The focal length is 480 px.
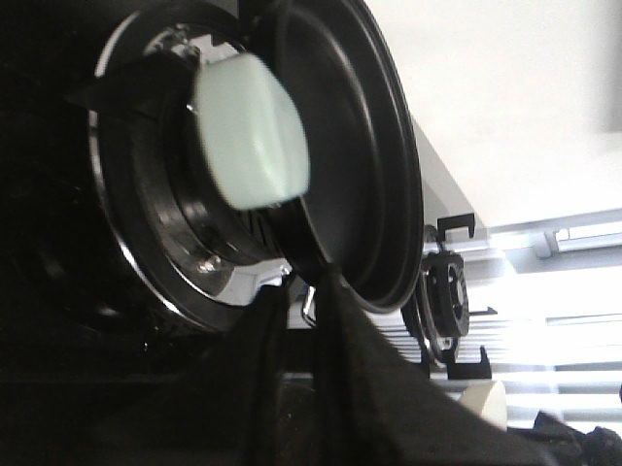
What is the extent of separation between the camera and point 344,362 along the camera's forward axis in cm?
8.6

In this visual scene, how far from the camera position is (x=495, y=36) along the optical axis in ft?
1.84

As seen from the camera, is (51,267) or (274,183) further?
(51,267)

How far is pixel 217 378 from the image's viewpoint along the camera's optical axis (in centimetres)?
7.7

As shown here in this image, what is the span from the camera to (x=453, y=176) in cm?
94.0

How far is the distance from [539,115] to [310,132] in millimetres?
590

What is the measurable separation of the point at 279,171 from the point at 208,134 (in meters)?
0.02

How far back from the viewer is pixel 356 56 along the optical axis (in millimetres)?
282

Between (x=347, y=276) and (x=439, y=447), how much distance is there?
18.8 cm

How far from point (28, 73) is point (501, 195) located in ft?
3.27

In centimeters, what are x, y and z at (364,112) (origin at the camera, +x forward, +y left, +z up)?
(30.2, -3.4, 6.3)

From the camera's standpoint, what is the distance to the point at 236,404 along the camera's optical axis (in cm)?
6.8

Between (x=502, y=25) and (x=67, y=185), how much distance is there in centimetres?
51.6

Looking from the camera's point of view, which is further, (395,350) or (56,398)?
(56,398)

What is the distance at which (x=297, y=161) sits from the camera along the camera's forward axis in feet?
0.39

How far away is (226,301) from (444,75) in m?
0.50

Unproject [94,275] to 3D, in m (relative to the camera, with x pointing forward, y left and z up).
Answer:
(0.187, 0.085, -0.025)

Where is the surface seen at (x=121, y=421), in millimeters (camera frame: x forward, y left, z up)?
(61, 24, -27)

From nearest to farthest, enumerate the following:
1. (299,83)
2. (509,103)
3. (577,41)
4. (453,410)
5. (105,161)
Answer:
1. (453,410)
2. (105,161)
3. (299,83)
4. (577,41)
5. (509,103)

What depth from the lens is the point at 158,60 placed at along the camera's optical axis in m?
0.15

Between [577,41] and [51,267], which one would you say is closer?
[51,267]

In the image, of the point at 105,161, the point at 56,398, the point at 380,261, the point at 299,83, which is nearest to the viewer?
the point at 56,398

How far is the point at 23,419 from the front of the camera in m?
0.15
